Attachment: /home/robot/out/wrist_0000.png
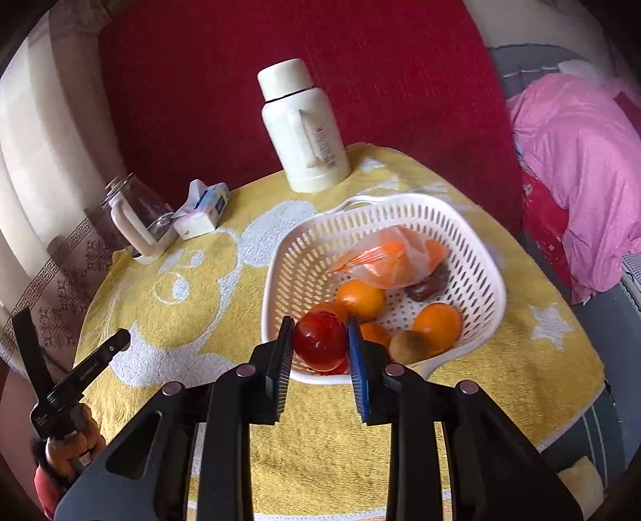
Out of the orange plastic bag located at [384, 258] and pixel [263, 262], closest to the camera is the orange plastic bag located at [384, 258].
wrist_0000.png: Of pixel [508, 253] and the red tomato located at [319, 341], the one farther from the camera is pixel [508, 253].
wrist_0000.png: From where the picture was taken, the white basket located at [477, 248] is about 6.1 in away.
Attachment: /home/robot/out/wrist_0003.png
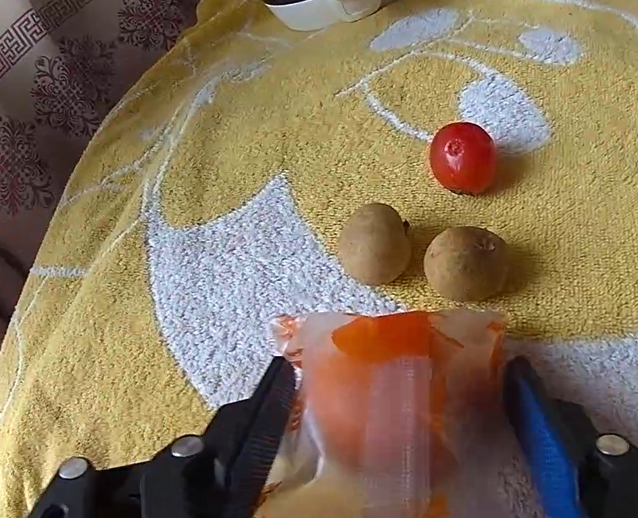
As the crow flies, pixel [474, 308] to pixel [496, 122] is 3.8 in.
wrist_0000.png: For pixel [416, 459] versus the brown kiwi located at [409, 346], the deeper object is the brown kiwi located at [409, 346].
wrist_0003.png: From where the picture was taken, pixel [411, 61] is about 8.6 in away.
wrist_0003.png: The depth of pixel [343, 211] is 7.2 in.
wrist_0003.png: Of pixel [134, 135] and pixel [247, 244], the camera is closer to pixel [247, 244].
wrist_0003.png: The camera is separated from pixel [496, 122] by 6.8 in.
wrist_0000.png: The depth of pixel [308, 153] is 14.2 in.
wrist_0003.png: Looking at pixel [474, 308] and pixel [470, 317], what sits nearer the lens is pixel [470, 317].
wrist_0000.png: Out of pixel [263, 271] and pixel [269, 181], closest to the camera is pixel [263, 271].
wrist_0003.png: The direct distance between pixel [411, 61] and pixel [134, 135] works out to 9.3 in.
